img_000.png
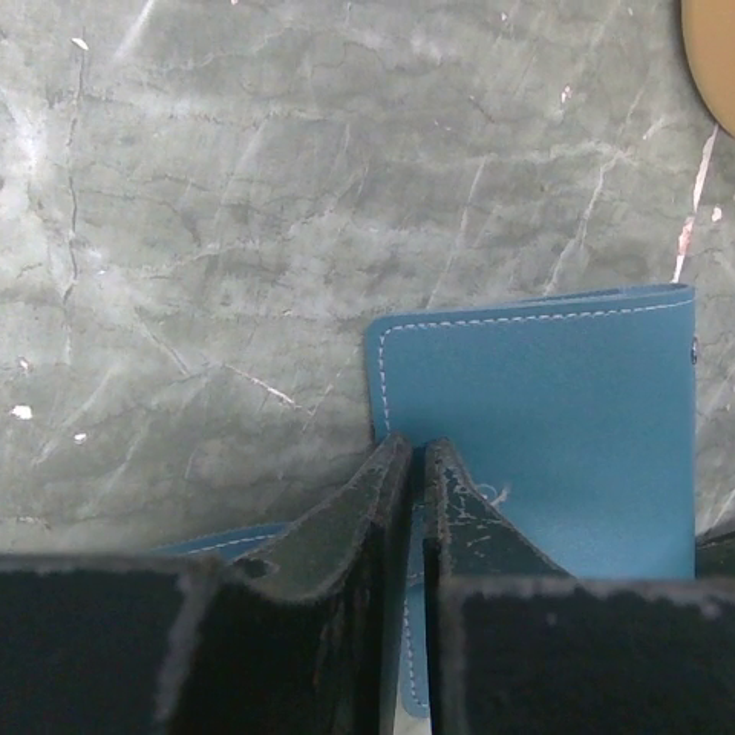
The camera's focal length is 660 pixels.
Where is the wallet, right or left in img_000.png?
right

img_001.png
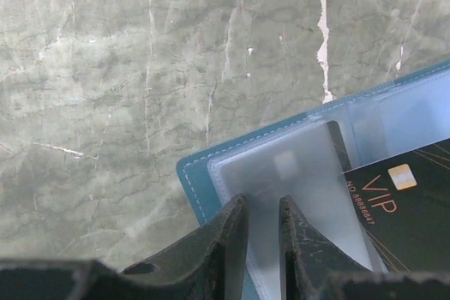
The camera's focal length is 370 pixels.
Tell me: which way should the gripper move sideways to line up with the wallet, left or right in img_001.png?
right

